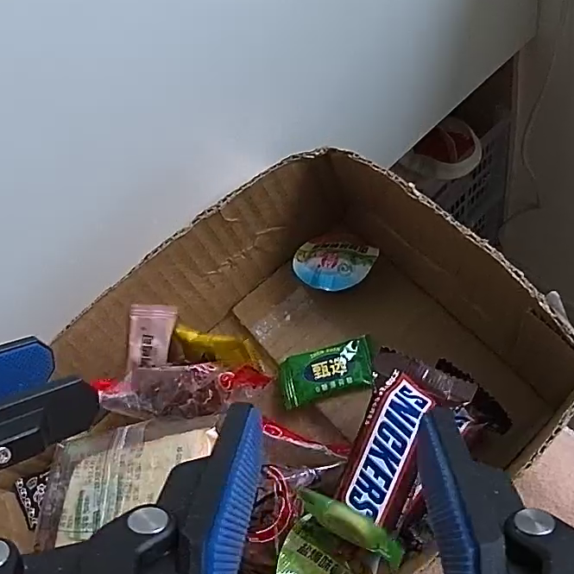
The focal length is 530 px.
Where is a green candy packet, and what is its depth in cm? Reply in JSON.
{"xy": [328, 384], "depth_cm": 24.1}
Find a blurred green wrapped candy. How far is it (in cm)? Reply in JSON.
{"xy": [341, 518], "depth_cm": 18.1}
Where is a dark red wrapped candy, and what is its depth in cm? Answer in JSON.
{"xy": [177, 388], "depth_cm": 21.9}
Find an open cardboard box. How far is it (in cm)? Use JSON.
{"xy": [194, 250], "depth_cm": 24.7}
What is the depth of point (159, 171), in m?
0.303
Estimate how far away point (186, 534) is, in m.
0.073
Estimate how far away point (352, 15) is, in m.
0.339
